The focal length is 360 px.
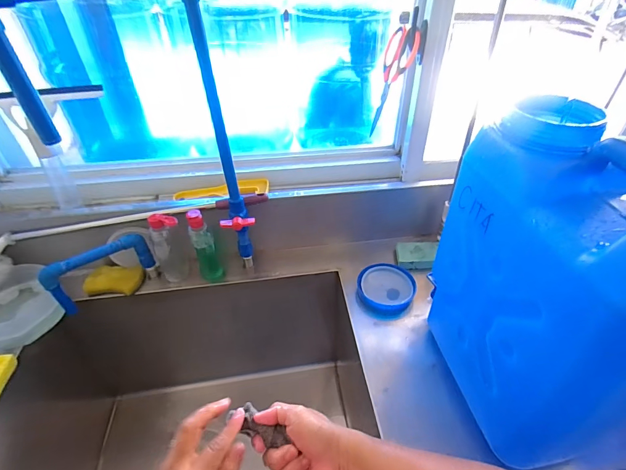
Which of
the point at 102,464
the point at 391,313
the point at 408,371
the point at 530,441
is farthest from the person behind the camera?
the point at 102,464

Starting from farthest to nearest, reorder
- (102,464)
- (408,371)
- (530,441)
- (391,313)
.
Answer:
(102,464) → (391,313) → (408,371) → (530,441)

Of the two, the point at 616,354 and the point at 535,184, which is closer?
the point at 616,354

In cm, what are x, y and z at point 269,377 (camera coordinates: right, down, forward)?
(-12.1, 41.1, 101.1)

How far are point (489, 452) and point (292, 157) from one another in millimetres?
719

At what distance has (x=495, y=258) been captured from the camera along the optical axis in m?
0.414

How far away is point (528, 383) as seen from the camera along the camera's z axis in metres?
0.383

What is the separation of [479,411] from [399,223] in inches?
19.53

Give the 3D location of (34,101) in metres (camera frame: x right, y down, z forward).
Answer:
(-0.293, -0.140, 0.416)

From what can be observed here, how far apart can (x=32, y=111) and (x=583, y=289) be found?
582mm

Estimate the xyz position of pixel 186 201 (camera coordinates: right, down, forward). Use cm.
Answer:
(-26.0, -6.7, 77.9)

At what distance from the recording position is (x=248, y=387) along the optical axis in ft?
3.267

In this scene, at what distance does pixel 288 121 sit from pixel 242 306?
0.903m

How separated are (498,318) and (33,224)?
840 mm

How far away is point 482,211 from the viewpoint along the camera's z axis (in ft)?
1.432

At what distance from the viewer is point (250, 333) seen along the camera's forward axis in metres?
1.322

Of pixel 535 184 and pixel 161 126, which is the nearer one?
pixel 535 184

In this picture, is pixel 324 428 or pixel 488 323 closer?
pixel 324 428

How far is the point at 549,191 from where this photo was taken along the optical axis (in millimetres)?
361

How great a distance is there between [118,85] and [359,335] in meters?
0.994

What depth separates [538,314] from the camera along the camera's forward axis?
352 mm

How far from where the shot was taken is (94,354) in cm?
88.5

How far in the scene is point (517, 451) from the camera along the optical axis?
439 mm
